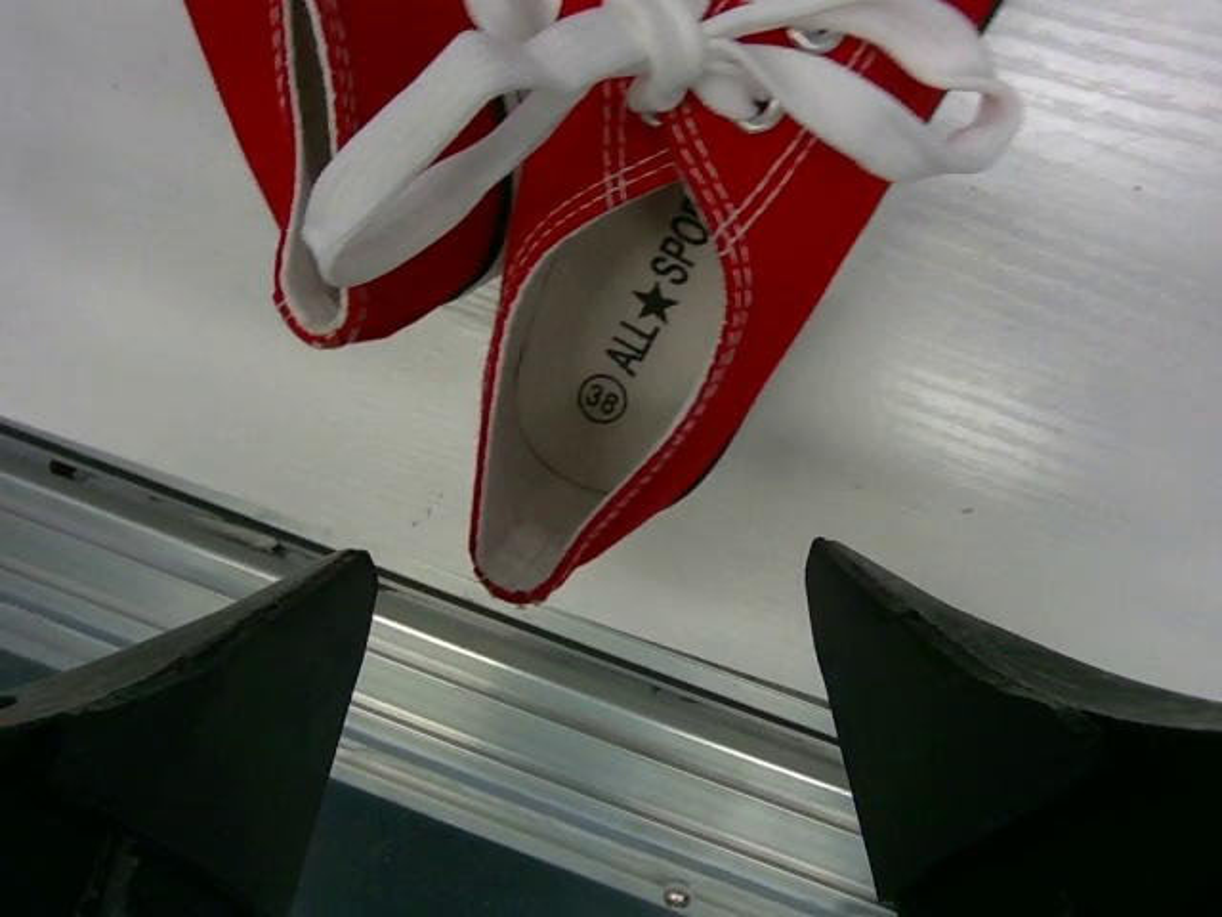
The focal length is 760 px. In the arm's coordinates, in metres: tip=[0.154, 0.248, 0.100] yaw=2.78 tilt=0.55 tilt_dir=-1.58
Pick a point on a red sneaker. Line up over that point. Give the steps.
Red sneaker: at (302, 67)
Going straight down, the gripper lands at: (602, 533)
Error right in the image ≈ -0.056 m
Error up in the image ≈ 0.091 m
Image right, in the arm's axes = (cos(yaw), sin(yaw)) = (cos(2.78), sin(2.78)) = (-0.935, 0.354)
Image up, in the arm's axes = (-sin(yaw), cos(yaw)) = (-0.354, -0.935)
Move = error right · image right + error up · image up = -0.056 · (-0.935, 0.354) + 0.091 · (-0.354, -0.935) = (0.020, -0.105) m
New position = tip + move = (0.154, 0.248) + (0.020, -0.105) = (0.174, 0.143) m
Distance to move = √(0.020² + (-0.105)²) = 0.107 m
Already lined up (within 0.02 m)? 0.107 ≥ 0.02, so no
